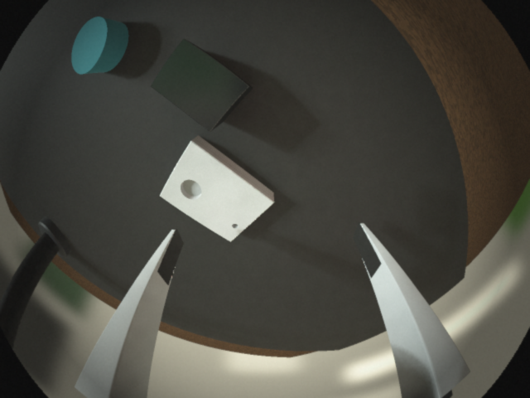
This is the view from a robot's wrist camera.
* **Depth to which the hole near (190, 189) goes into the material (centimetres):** 0.5 centimeters
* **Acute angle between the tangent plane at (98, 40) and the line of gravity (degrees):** 90°
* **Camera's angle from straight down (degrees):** 33°
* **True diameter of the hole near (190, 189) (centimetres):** 1.6 centimeters
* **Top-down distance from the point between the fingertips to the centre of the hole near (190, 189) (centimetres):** 5.4 centimeters
